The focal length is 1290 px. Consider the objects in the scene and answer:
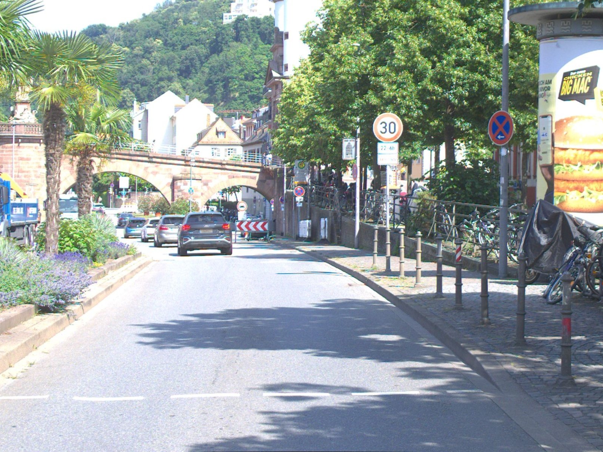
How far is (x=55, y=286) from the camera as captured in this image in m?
16.0

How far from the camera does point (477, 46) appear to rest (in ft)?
108

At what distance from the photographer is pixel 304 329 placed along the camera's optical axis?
1532 centimetres

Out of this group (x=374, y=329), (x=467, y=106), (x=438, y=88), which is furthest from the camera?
(x=467, y=106)

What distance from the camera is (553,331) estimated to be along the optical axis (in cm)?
1351

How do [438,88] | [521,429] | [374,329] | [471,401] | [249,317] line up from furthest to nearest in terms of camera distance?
[438,88]
[249,317]
[374,329]
[471,401]
[521,429]

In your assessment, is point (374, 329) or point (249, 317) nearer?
point (374, 329)

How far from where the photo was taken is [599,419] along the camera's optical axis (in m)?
8.92

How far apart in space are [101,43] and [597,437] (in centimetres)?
1668

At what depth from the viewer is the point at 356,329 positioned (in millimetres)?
15389

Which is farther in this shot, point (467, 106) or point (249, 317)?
point (467, 106)

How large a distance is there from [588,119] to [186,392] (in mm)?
11855

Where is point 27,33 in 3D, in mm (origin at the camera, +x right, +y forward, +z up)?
(-3252, 15290, 2265)

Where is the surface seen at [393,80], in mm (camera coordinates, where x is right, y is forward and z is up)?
(2332, 32637, 3661)

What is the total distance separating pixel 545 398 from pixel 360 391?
1450 mm

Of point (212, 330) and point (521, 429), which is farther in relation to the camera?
point (212, 330)

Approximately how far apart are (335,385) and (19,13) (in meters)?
7.08

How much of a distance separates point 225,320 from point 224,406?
687cm

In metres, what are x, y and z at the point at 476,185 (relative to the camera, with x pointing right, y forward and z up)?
(4.72, 34.81, 1.08)

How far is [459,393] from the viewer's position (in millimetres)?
10094

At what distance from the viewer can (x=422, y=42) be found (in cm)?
3232

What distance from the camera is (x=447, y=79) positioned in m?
32.1

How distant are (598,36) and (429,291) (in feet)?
16.1
